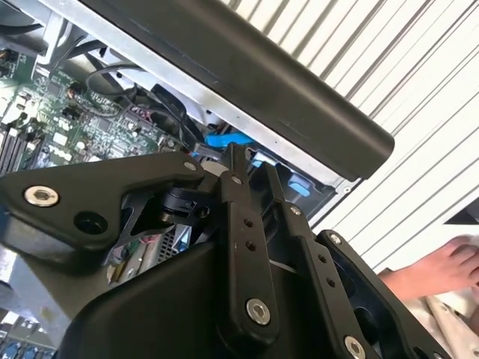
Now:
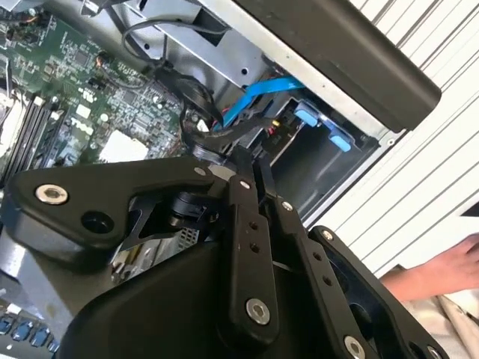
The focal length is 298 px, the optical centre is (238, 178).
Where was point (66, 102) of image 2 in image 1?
[43, 130]
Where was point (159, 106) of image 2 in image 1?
[135, 134]
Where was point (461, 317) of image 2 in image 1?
[446, 314]
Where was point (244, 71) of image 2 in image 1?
[208, 111]
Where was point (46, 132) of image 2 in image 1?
[24, 162]
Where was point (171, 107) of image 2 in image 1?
[146, 133]
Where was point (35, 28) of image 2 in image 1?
[5, 61]
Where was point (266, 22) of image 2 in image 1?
[214, 86]
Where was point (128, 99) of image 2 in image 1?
[103, 126]
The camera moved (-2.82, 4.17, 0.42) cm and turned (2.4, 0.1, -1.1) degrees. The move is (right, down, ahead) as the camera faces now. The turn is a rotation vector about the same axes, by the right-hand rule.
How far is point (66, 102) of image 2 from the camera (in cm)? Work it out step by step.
In image 1: (43, 130)
Lens distortion: small
Without the rotation = (43, 130) rotated by (-2.4, -0.1, 1.1) degrees = (44, 139)
Parallax in y = 139 - 102 = 37 px
Pixels from centre = 139 - 178 = -39 px
Depth = (focal length × move down - pixels from centre × move ahead) / parallax = (298 × 4.17 - (-39) × 0.42) / 37 = (1242.66 - (-16.38)) / 37 = 1259.04 / 37 = 34.0 cm
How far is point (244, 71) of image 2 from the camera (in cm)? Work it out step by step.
In image 1: (208, 111)
Lens distortion: small
Without the rotation = (208, 111) rotated by (-2.4, -0.1, 1.1) degrees = (209, 123)
Parallax in y = 123 - 71 = 52 px
Pixels from centre = 123 - 178 = -55 px
Depth = (focal length × move down - pixels from centre × move ahead) / parallax = (298 × 4.17 - (-55) × 0.42) / 52 = (1242.66 - (-23.1)) / 52 = 1265.76 / 52 = 24.3 cm
